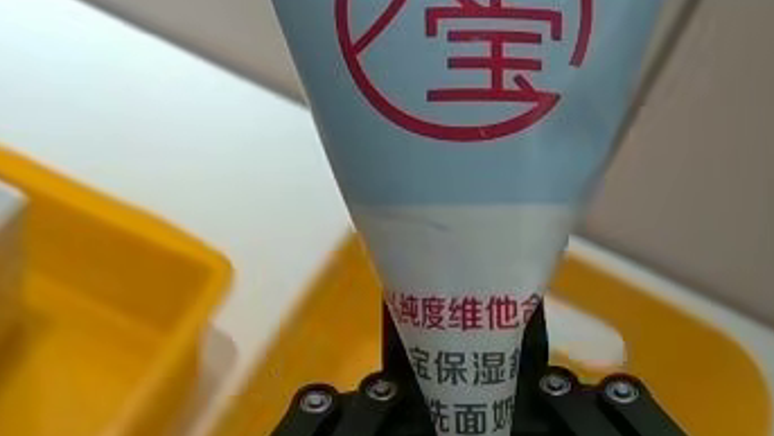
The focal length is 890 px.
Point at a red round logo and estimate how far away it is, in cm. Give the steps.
Pixel: (461, 55)
Edges: (335, 15), (592, 15)
Size in the image = 592 - 335 = 257 px
True size ≈ 3.7 cm
Distance = focal length * true size / size in the image = 890 * 3.7 / 257 = 12.8 cm
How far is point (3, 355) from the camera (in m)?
0.419
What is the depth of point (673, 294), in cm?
55.9
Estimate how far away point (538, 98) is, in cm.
12.8
